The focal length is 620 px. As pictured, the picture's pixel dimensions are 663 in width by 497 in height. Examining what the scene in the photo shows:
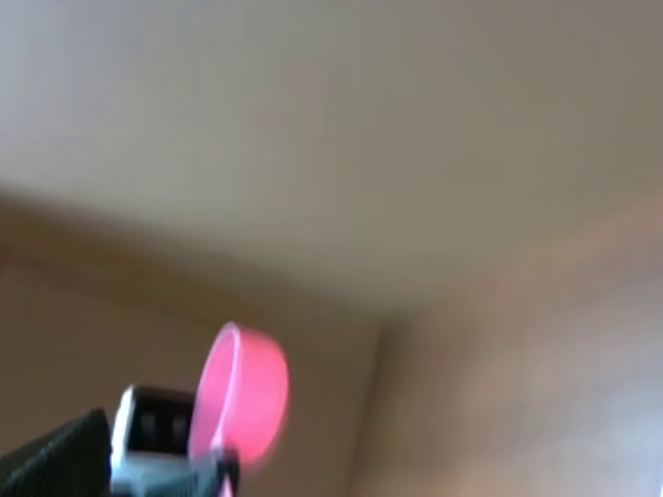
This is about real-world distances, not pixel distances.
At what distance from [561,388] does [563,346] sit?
1.88 inches

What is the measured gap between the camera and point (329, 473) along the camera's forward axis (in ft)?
3.372

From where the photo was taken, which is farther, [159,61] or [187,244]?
[187,244]

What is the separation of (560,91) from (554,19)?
0.082 m

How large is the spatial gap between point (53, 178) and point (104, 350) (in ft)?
0.905

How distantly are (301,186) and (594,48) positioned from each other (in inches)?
16.00

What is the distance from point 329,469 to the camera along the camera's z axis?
3.378ft

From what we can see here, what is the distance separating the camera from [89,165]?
33.81 inches

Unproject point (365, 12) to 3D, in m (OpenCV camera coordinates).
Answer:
(0.029, -0.195, 0.498)

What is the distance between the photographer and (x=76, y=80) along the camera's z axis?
0.694 meters

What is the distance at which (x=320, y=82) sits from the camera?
1.936 ft

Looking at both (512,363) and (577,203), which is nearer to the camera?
(577,203)

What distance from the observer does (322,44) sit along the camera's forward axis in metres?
0.545

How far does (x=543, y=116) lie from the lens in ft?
1.802

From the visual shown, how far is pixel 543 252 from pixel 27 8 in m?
0.631

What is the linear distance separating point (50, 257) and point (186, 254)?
203mm

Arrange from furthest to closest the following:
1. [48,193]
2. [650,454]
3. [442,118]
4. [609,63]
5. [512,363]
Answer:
[48,193] > [512,363] > [442,118] > [650,454] > [609,63]

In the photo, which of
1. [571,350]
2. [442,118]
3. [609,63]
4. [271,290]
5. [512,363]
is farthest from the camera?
[271,290]

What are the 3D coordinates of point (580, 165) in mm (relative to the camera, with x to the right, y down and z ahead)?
(255, -85, 597)

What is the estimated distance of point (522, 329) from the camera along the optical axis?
75.3 centimetres

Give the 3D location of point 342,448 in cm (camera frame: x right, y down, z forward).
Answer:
(2.3, 33.5, 104.6)

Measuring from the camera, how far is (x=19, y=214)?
102.5 cm

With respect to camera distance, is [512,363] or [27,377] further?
[27,377]
